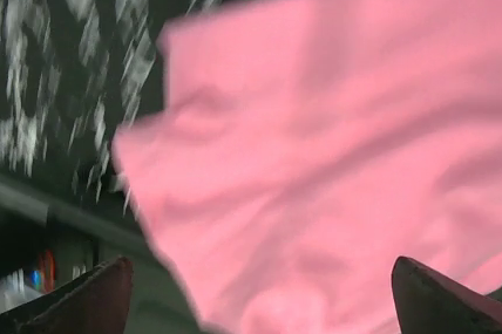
Query: What forward distance along the gripper's pointing direction separates the fingertips from the pink cloth at [429, 104]?
Result: 0.158 m
Query: In this wrist-cam shot, is the pink cloth at [429, 104] right of the fingers?
Result: yes
